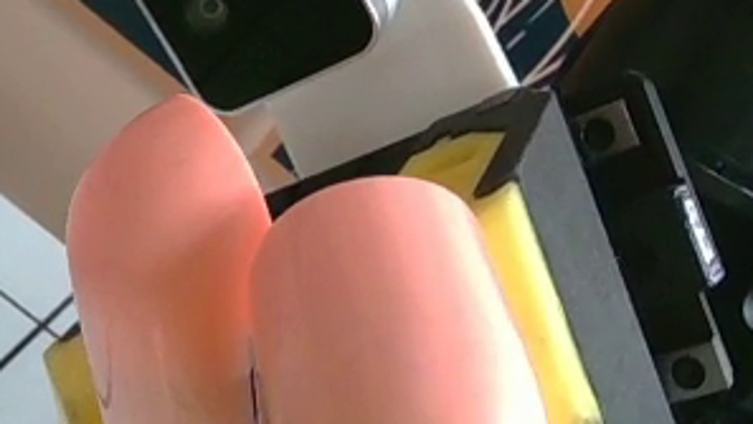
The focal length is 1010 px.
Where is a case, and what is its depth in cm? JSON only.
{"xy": [394, 392], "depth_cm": 7.0}
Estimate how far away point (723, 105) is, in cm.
23.8
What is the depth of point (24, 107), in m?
0.699
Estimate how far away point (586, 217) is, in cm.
15.1
